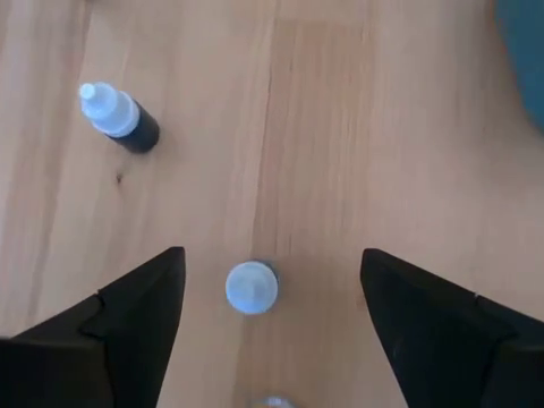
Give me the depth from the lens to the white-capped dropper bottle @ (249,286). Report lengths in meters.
0.118

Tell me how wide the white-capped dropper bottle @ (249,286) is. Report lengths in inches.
0.7

